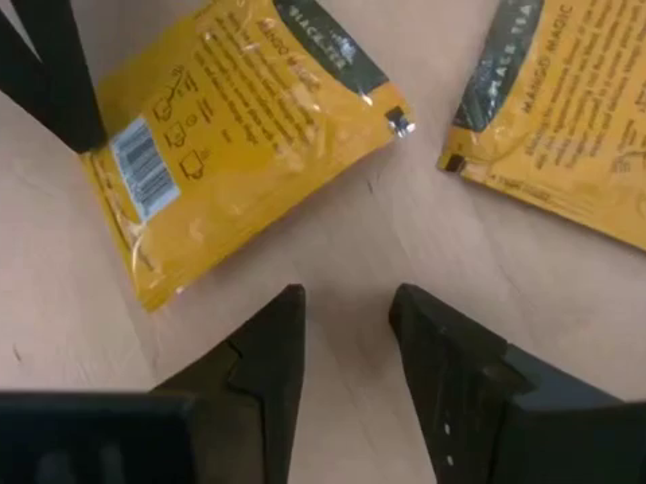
1. Can you tell how far point x=643, y=257 is from the camera?
Options: 4 in | 3 in
4 in
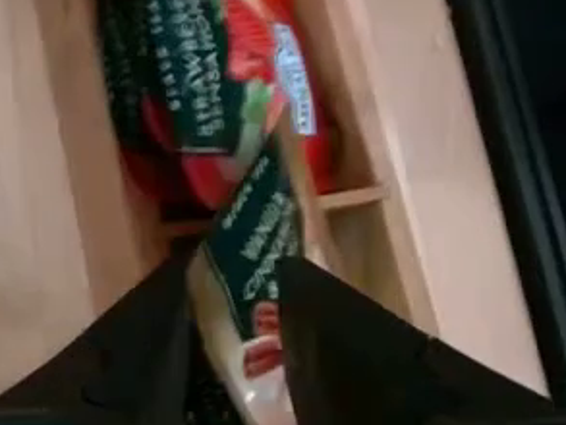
2. Can you tell how far point x=377, y=360 is from the camera?
Options: 1 in | 6 in | 3 in
3 in
